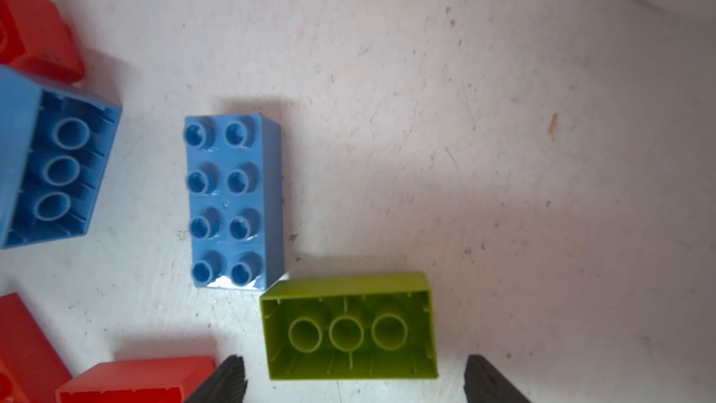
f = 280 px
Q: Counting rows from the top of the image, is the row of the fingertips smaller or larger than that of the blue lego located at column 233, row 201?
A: larger
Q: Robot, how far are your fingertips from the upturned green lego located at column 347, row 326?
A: 1.8 cm
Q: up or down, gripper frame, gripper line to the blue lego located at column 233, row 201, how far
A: 4.3 cm up
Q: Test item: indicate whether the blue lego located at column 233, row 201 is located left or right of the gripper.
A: left
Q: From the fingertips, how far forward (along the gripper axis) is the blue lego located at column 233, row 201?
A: 3.7 cm
